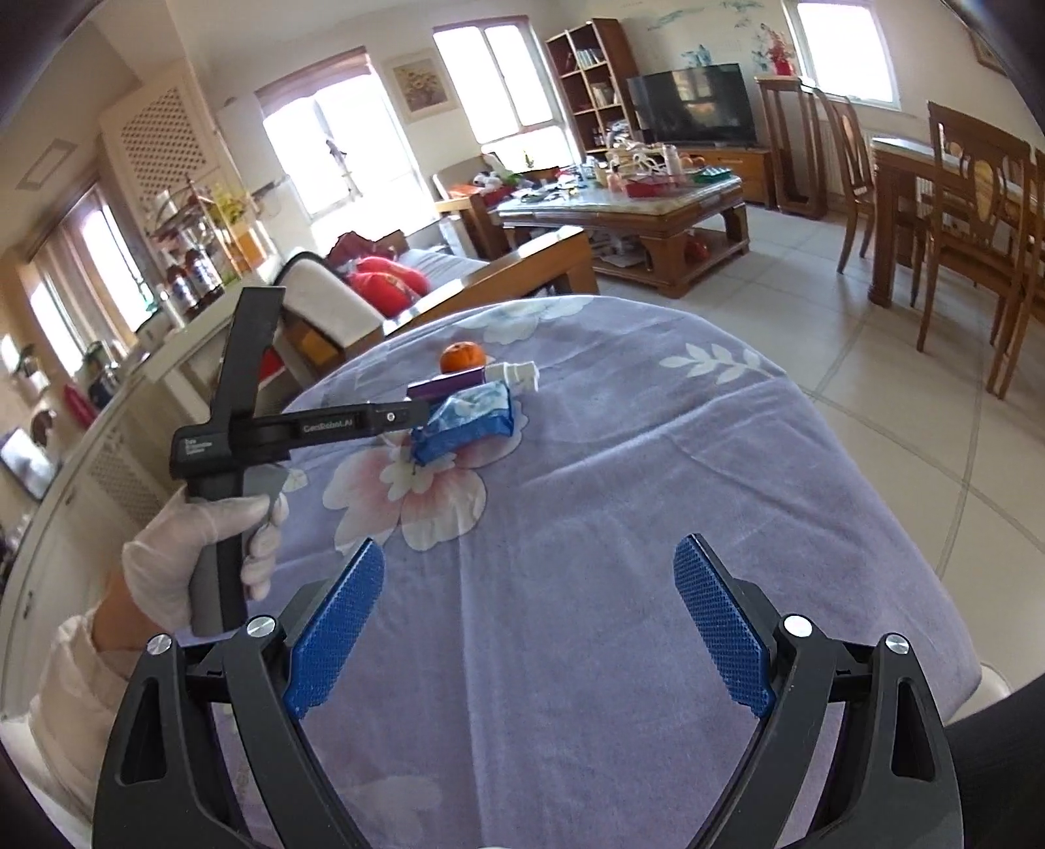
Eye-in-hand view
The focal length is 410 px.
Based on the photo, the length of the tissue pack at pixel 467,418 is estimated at 78 mm.
